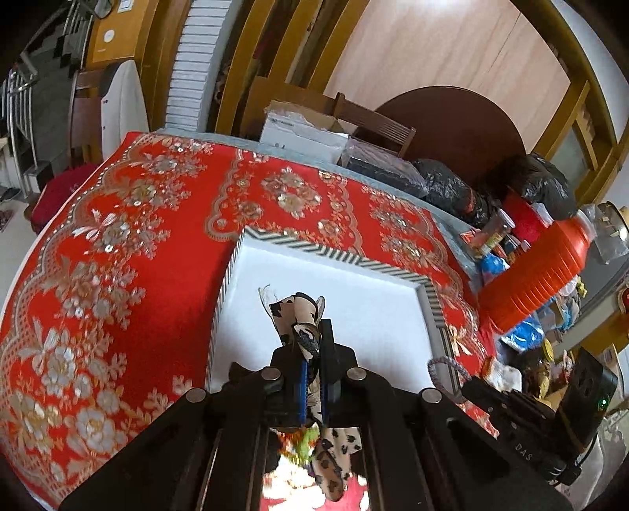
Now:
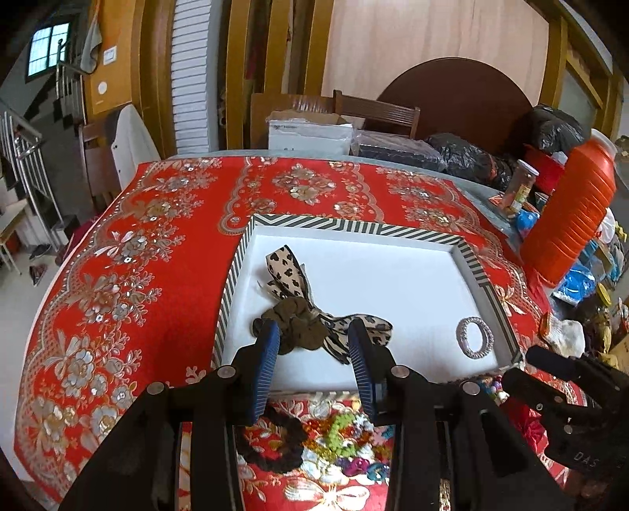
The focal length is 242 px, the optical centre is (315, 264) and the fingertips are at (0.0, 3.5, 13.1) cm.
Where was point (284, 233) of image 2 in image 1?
[270, 249]
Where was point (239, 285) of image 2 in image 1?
[226, 300]
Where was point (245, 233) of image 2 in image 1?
[236, 245]
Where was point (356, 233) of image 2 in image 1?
[337, 261]
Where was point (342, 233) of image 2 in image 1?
[324, 258]
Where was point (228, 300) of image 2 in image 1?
[218, 318]
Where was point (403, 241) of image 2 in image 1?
[377, 274]
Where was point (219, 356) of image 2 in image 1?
[209, 370]
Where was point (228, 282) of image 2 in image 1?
[220, 300]
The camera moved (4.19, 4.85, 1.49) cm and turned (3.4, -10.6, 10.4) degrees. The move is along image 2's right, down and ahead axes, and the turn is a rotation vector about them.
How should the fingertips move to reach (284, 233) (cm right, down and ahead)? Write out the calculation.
Same point in image 1: (270, 249)
Lens distortion: small
Corrected for the turn = (270, 249) rotated by (-3.4, 10.6, -10.4) degrees = (314, 268)
Parallax in y = 268 - 233 = 35 px
Pixels from centre = 268 - 264 = 4 px
Depth = (focal length * move down - pixels from centre * move ahead) / parallax = (242 * 4.85 - 4 * 1.49) / 35 = (1173.7 - 5.96) / 35 = 1167.74 / 35 = 33.4 cm
Right of the camera = (x - centre x) * depth / focal length = (284 - 315) * 33.4 / 242 = -4.3 cm
Down from the camera = (y - centre y) * depth / focal length = (233 - 264) * 33.4 / 242 = -4.3 cm
Offset = (right, down, depth) - fingertips = (-4.3, -4.3, 33.4) - (0.0, 3.5, 13.1) = (-4.3, -7.8, 20.3) cm
Would the fingertips close on that exact spot? no
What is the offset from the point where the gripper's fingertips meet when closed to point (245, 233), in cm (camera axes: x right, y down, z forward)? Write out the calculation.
Same point in image 1: (236, 245)
Lens distortion: small
Corrected for the turn = (236, 245) rotated by (-3.4, 10.6, -10.4) degrees = (282, 270)
Parallax in x = 282 - 245 = 37 px
Pixels from centre = 282 - 315 = -33 px
Depth = (focal length * move right - pixels from centre * move ahead) / parallax = (242 * 4.19 - (-33) * 1.49) / 37 = (1013.98 - (-49.17)) / 37 = 1063.15 / 37 = 28.7 cm
Right of the camera ~ -8.5 cm
Down from the camera ~ -3.8 cm
Offset = (right, down, depth) - fingertips = (-8.5, -3.8, 28.7) - (0.0, 3.5, 13.1) = (-8.5, -7.3, 15.6) cm
Would the fingertips close on that exact spot? no
